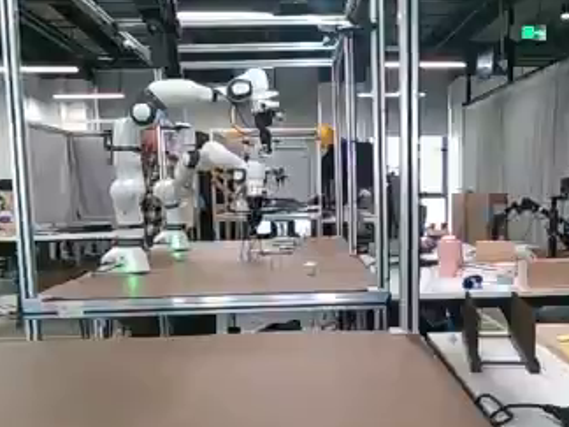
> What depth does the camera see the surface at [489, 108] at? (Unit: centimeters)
656.5 centimeters
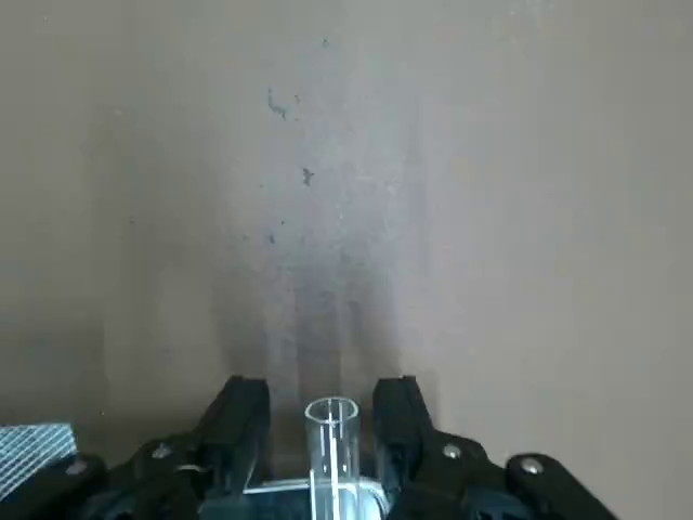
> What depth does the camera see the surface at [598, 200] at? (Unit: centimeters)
19.2 centimeters
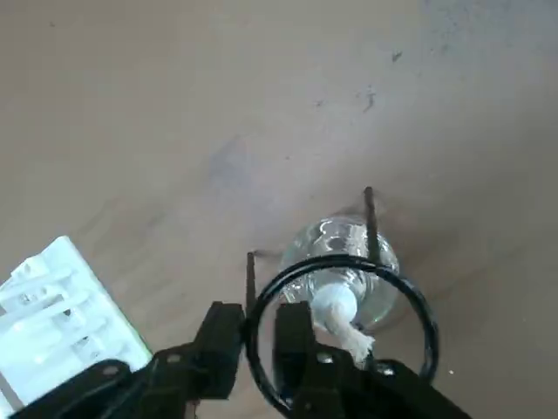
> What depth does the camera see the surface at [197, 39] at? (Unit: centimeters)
26.5 centimeters
